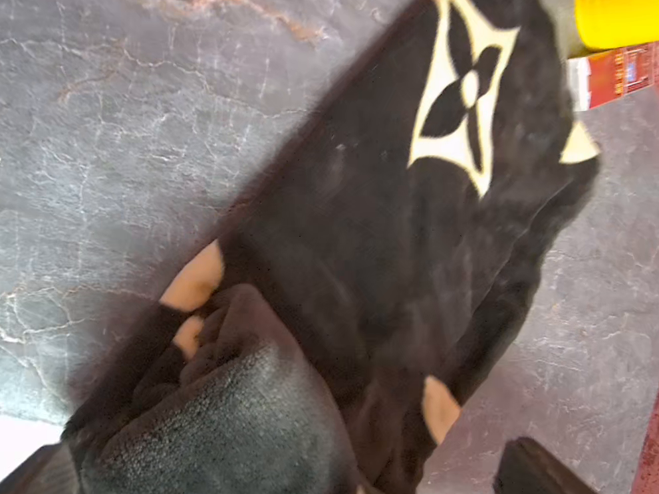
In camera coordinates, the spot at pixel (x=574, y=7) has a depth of 44.6 cm.
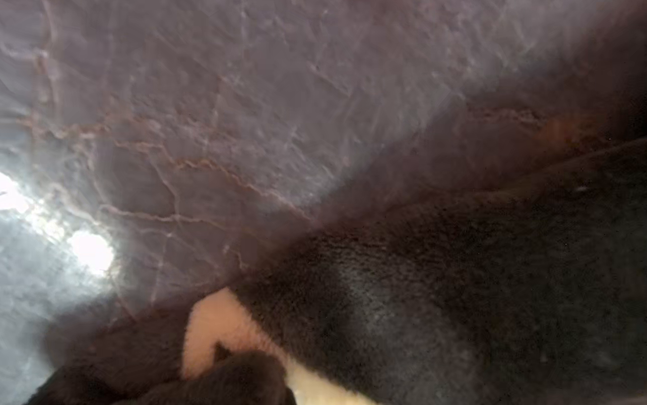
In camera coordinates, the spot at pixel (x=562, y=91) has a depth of 11.9 cm.
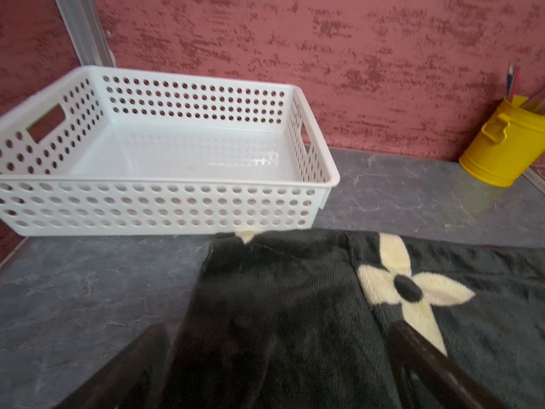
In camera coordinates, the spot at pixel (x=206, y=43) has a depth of 36.3 cm.
